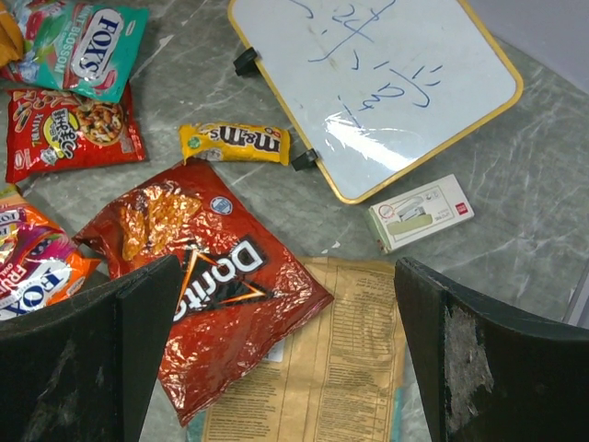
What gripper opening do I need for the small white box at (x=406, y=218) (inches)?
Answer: That'd be about 2.0 inches.
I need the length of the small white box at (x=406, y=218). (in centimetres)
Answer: 11.4 centimetres.
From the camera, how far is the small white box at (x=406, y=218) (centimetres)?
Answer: The camera is 39.6 centimetres from the small white box at (x=406, y=218).
